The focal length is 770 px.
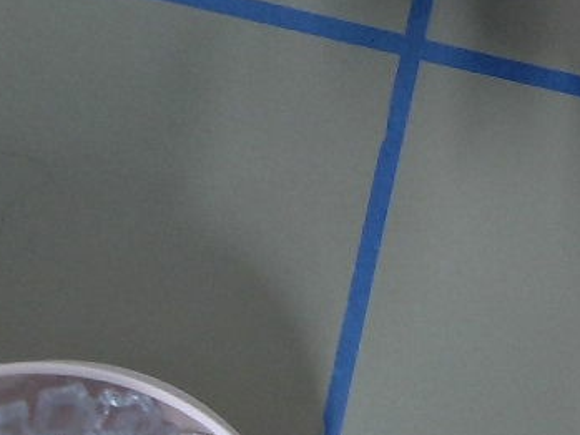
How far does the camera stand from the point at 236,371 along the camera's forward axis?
1.196 feet

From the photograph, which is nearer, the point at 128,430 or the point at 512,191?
the point at 128,430

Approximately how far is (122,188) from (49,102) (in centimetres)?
5.2

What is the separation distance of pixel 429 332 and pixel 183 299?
0.12 metres

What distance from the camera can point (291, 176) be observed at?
14.25 inches

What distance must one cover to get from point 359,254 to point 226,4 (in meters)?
0.13

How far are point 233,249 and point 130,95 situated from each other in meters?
0.09

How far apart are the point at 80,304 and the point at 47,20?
0.13m

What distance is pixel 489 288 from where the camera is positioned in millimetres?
367

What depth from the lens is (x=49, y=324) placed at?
36.1 cm

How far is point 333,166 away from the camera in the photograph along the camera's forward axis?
36.2 cm

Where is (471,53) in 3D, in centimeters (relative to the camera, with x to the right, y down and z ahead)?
(8.7, -7.8, 36.2)

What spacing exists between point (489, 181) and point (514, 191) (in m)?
0.01

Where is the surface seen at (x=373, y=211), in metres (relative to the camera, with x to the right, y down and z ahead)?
(0.040, -0.003, 0.364)

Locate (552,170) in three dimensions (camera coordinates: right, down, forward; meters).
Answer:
(0.127, -0.023, 0.365)

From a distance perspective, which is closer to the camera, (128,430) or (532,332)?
(128,430)

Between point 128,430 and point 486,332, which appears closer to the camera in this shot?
point 128,430

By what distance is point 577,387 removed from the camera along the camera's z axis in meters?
0.37

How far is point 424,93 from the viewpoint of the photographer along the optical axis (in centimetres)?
36.2

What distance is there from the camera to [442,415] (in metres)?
0.37

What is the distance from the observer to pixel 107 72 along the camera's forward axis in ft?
1.17
